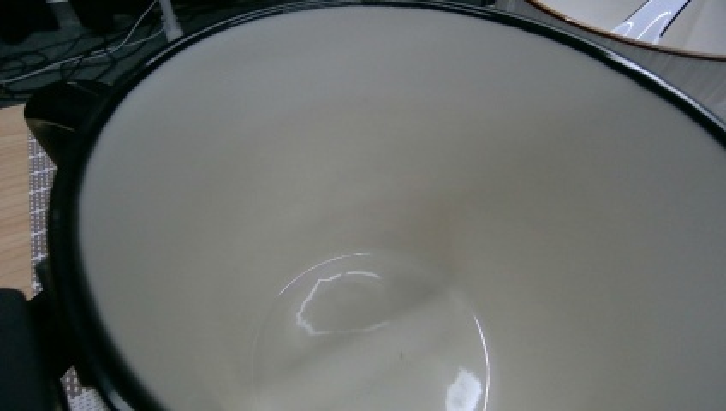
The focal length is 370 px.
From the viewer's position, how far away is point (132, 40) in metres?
1.464

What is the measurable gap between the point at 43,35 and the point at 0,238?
1.799m

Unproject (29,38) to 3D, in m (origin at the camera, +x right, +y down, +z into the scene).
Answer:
(-1.261, -0.633, 1.399)

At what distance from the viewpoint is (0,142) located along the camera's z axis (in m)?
0.183

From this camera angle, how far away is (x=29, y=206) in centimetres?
15.9

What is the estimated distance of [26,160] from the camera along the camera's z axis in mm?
177

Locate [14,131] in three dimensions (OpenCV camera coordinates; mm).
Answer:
(-178, -38, 188)

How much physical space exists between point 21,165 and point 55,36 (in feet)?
5.685

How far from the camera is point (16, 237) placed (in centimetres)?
14.9

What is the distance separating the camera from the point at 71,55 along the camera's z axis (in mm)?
1355

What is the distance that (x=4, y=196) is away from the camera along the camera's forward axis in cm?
16.2

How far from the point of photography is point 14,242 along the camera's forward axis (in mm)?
148

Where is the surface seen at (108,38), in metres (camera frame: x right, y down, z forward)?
(-1.003, -0.660, 1.452)

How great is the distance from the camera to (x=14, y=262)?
14.2 centimetres
